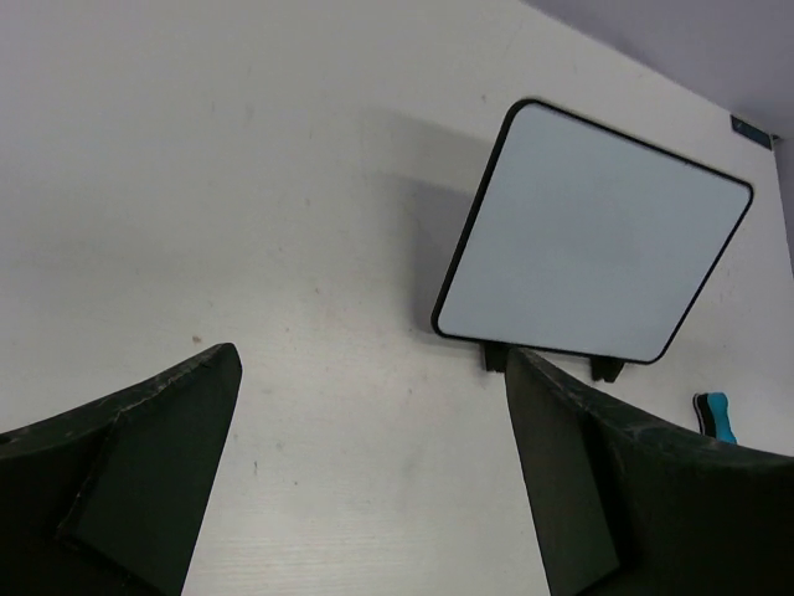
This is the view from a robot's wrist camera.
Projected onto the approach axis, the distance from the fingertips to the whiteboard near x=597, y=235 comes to 9.7 in.
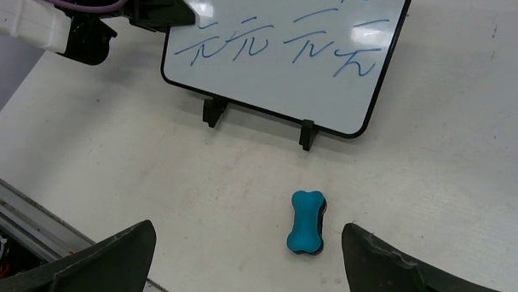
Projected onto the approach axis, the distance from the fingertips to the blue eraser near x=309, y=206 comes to 5.8 in.
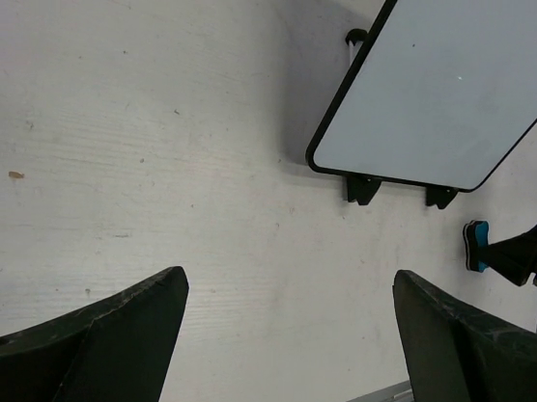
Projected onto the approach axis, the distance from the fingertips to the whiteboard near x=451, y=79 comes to 9.1 in.
